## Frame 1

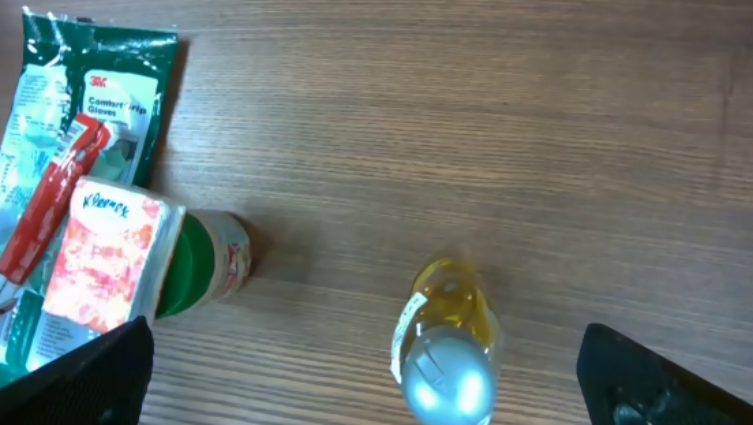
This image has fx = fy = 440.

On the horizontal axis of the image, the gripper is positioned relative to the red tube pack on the right.
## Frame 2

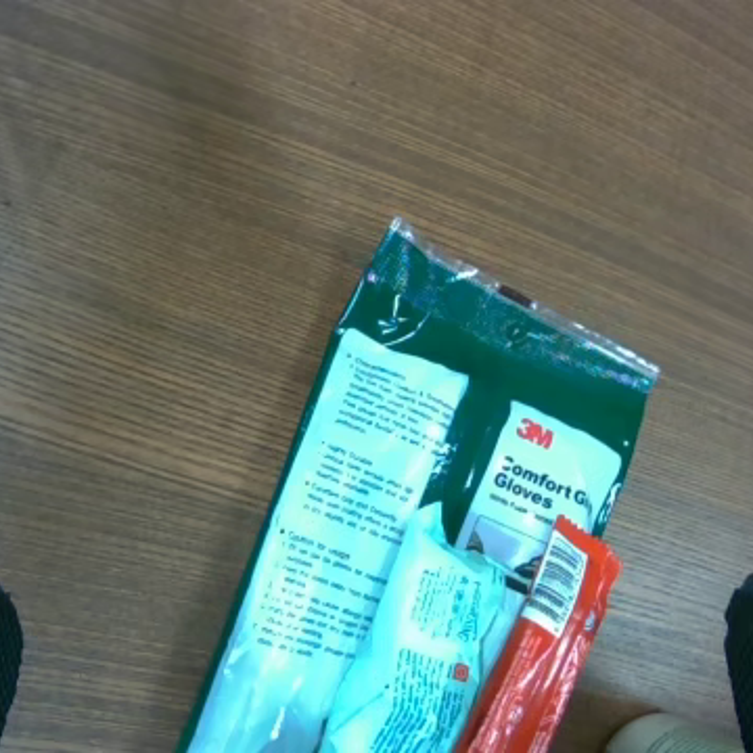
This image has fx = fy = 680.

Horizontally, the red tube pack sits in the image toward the right.
